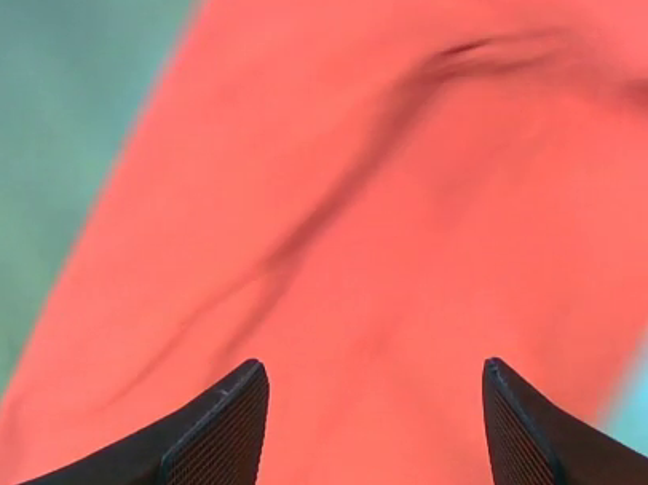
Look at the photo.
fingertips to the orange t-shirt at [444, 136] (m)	0.138
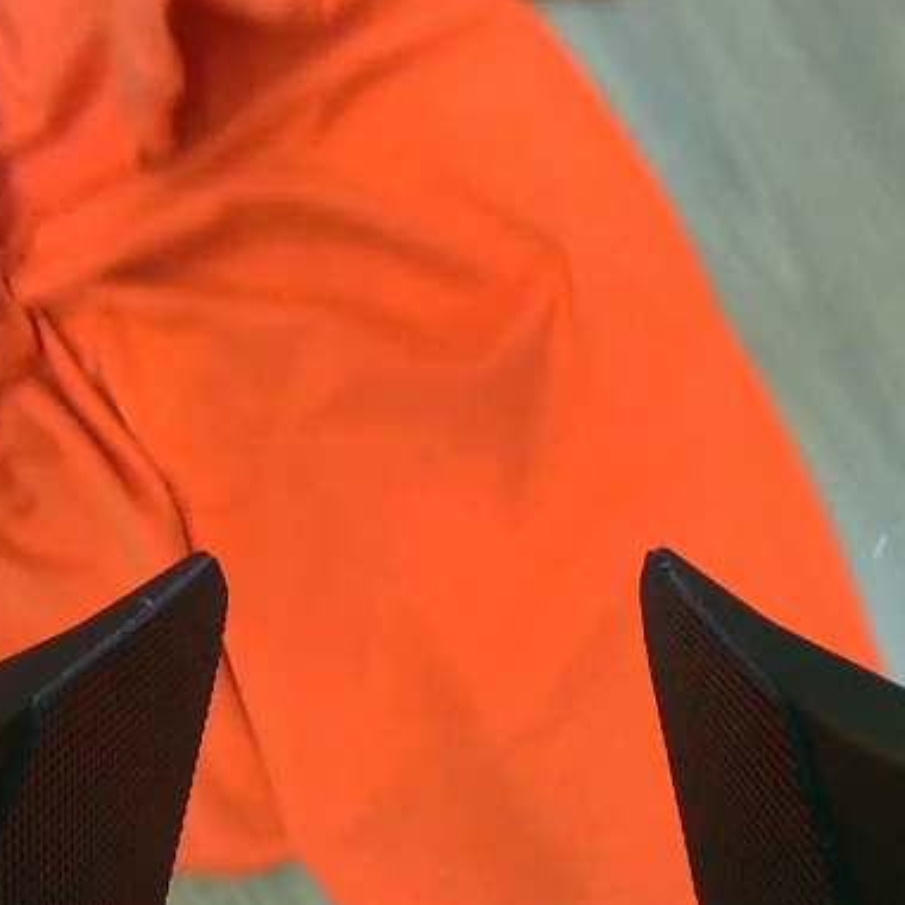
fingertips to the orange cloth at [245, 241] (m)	0.214
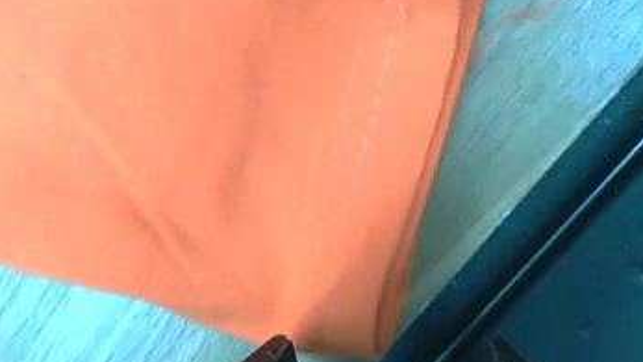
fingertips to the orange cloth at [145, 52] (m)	0.079
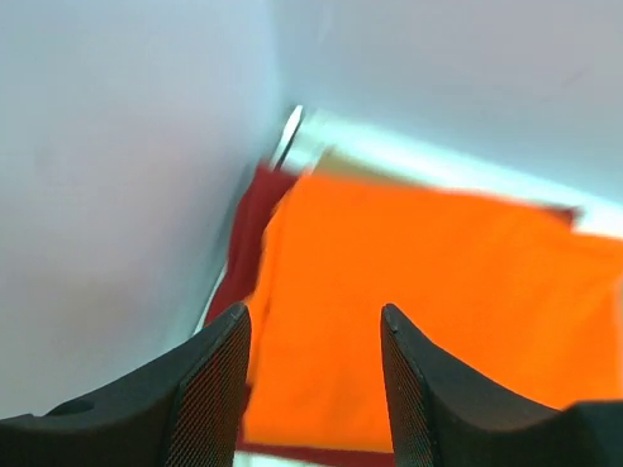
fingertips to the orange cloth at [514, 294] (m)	0.220
